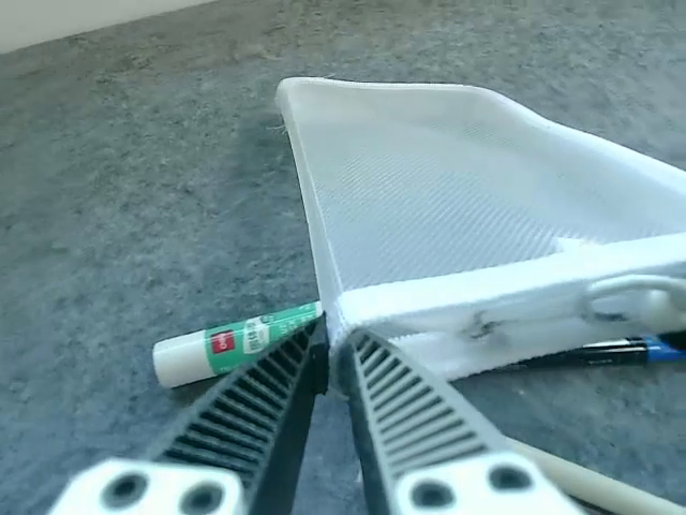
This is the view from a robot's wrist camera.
Operator: Find the distance between the spot at pixel (601, 128) and the camera. (in centimeters) Answer in a sentence.
Robot: That's 29.4 centimeters.
Operator: Find the distance between the spot at pixel (535, 290) and the camera. (in centimeters) Answer in a sentence.
Robot: That's 12.4 centimeters.
Operator: Find the distance between the spot at pixel (548, 118) and the camera. (in centimeters) Answer in a sentence.
Robot: That's 30.3 centimeters.
Operator: Find the distance between the spot at pixel (493, 395) and the camera. (in centimeters) Answer in a sentence.
Robot: That's 19.9 centimeters.
Operator: Find the distance between the spot at pixel (108, 414) and the camera. (in centimeters) Answer in a sentence.
Robot: That's 20.2 centimeters.
Operator: Find the distance between the spot at pixel (563, 442) and the camera. (in centimeters) Answer in a sentence.
Robot: That's 18.7 centimeters.
Operator: Determine whether the spot at pixel (637, 108) is positioned at a distance of less than 43 centimeters from the camera. Answer yes or no.
Robot: yes
Operator: How long would a straight line from the spot at pixel (637, 108) to the spot at pixel (535, 290) be (centimeters)? Tell me briefly.
Robot: Roughly 24.6 centimeters.
